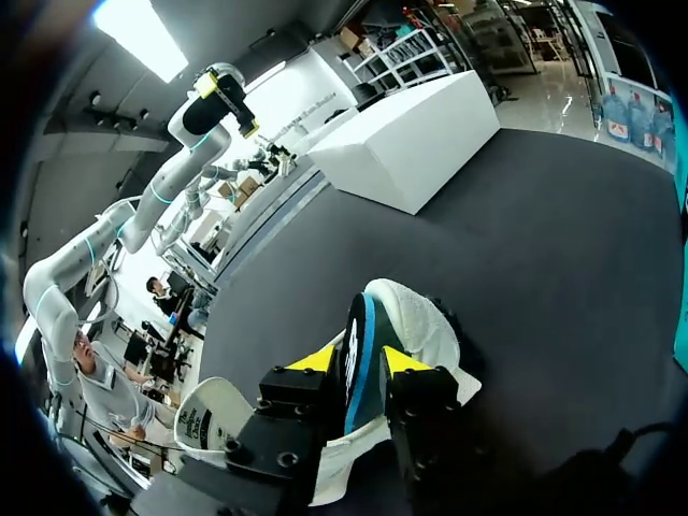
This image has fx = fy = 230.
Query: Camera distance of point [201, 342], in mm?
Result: 2958 millimeters
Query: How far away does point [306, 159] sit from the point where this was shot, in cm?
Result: 157.6 centimeters
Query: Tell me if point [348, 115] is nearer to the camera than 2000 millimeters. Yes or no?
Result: yes
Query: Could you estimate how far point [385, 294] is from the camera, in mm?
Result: 114 millimeters
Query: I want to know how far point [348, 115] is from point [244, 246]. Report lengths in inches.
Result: 38.0 inches
